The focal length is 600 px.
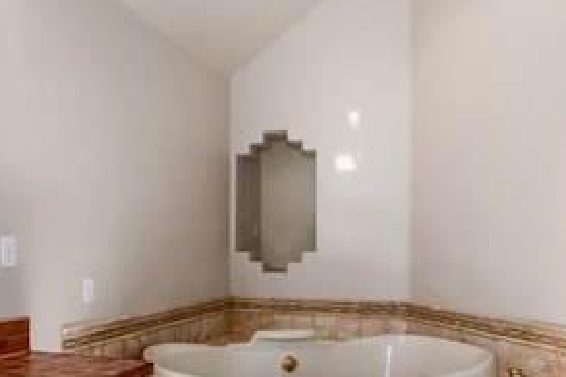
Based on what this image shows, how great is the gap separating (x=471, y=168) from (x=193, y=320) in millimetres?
1751

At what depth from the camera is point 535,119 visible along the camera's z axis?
300cm

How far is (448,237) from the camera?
3.56 meters

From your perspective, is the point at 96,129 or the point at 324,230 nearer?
the point at 96,129

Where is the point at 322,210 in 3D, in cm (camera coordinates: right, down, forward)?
(24, 16, 412)

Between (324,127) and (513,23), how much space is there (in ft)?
4.31

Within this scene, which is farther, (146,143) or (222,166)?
(222,166)

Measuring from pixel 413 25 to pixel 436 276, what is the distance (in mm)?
1578

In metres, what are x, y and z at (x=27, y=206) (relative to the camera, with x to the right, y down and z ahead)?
(-0.96, 0.06, 2.14)

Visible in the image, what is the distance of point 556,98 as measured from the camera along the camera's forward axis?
2.91 metres

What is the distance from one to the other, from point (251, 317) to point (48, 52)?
7.79 ft

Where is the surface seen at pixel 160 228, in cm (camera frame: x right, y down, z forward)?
(-67, 22, 317)

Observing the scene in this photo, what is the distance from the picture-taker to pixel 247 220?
4294 millimetres

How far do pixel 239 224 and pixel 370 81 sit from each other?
126cm

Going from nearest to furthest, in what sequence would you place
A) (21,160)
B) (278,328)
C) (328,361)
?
(21,160) → (328,361) → (278,328)

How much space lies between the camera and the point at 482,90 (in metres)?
3.37

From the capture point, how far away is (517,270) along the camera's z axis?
3.05m

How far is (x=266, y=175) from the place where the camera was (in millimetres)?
4416

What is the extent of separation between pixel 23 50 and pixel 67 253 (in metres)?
0.80

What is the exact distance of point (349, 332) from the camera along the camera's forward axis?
3930 millimetres

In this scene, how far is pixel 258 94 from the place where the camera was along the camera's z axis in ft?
13.9

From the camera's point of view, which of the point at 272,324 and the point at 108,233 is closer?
the point at 108,233

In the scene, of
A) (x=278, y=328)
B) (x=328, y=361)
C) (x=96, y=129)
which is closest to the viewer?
(x=96, y=129)
